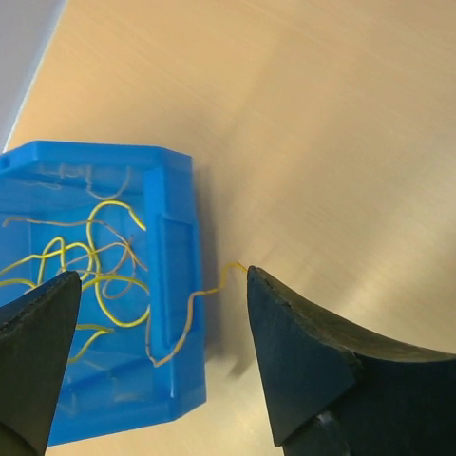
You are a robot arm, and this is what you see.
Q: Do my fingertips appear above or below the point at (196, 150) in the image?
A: Below
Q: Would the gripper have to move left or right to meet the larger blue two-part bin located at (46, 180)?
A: Left
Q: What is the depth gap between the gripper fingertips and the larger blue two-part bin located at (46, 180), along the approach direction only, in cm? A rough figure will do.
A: Approx. 9 cm
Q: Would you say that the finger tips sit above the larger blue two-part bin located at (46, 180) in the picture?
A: No
